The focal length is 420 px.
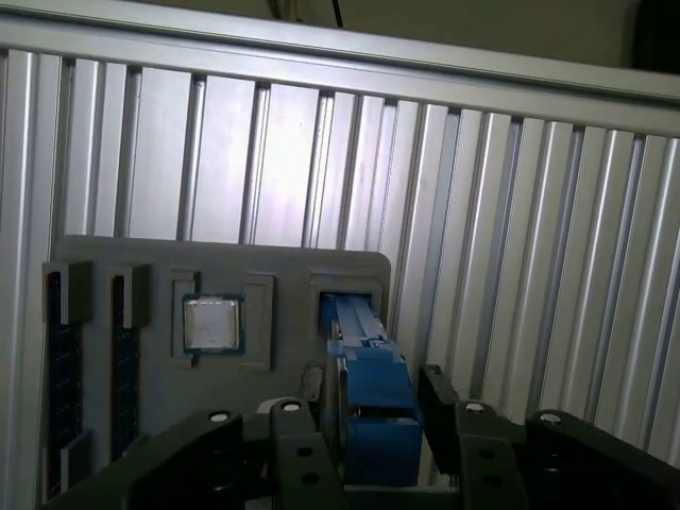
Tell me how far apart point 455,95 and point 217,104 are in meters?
0.15

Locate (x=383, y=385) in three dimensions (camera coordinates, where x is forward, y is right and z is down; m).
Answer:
(0.119, 0.012, 0.036)

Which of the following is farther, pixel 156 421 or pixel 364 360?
pixel 156 421

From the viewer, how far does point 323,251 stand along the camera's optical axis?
25.8 centimetres

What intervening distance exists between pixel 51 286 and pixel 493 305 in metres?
0.26

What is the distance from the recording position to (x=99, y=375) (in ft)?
0.85

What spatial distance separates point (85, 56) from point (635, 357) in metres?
0.40

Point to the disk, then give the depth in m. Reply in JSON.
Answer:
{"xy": [367, 367], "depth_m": 0.126}

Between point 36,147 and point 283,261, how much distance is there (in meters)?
0.17

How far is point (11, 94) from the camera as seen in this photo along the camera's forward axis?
25.1 cm

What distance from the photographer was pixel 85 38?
250 mm

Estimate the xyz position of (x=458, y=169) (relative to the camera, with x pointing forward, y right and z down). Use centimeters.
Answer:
(26.1, 7.3, -5.6)

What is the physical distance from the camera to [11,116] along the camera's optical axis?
0.827ft

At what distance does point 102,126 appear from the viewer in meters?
0.25

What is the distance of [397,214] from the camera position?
0.26 m

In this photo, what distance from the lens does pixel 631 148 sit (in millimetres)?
263

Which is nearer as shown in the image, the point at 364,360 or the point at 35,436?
the point at 364,360

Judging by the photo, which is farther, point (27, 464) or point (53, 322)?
point (27, 464)
